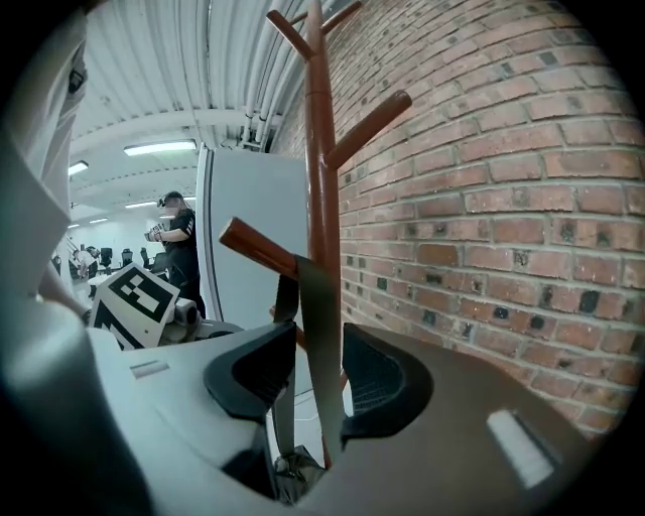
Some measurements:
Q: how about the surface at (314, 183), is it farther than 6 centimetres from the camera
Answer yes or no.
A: Yes
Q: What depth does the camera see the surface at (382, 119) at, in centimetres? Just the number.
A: 10.4
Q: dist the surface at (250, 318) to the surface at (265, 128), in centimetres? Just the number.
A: 207.1
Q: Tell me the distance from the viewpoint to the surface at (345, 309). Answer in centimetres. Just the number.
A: 70.6
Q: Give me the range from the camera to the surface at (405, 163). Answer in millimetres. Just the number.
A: 358
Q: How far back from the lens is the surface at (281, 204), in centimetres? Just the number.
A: 67.7
